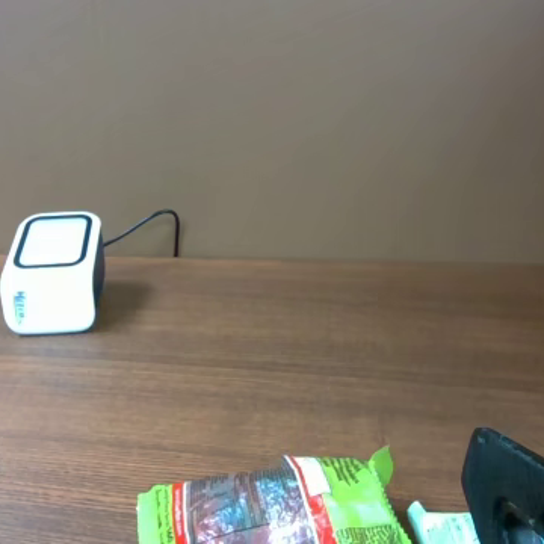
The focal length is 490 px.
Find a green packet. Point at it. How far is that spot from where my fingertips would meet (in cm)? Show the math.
Where the fingertips would meet: at (227, 450), depth ≈ 9.5 cm
Green packet: at (312, 500), depth ≈ 24.0 cm
Forward = object depth - fingertip depth = 24.0 - 9.5 = 14.5 cm
Right of the fingertips ≈ 4.1 cm
Down from the fingertips ≈ 7.8 cm
Distance = √(forward² + right² + down²) = √(14.5² + 4.1² + 7.8²) = 17.0 cm
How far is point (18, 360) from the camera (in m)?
0.444
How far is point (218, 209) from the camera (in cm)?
61.5
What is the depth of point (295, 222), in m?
0.612
